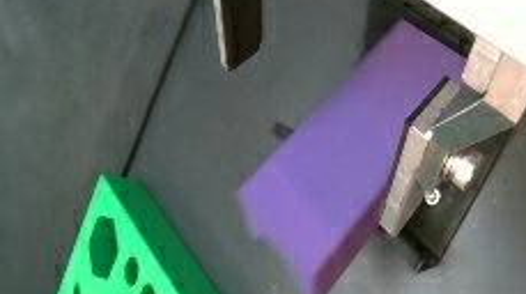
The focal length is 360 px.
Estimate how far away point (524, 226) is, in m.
0.236
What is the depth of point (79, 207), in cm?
44.2
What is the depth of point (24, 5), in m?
0.371
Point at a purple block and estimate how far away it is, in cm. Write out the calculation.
Position in the image: (320, 198)
Endpoints: (277, 248), (437, 41)
Size in the image = √((437 − 277)² + (248 − 41)²) = 262 px
True size ≈ 15.0 cm
Depth = focal length × true size / size in the image = 360 × 15.0 / 262 = 20.6 cm
